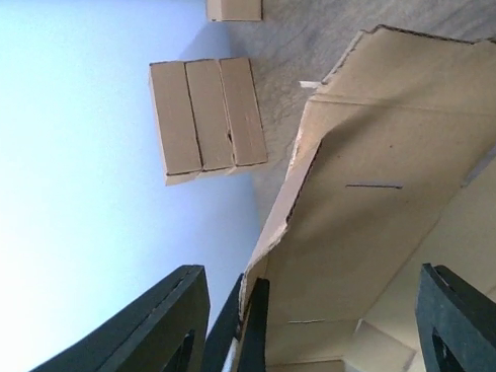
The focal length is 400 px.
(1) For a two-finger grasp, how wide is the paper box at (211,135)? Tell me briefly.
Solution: The span of the paper box at (211,135) from edge to edge is 15.7 cm.
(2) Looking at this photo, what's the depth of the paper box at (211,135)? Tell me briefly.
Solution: The paper box at (211,135) has a depth from the camera of 62.2 cm.
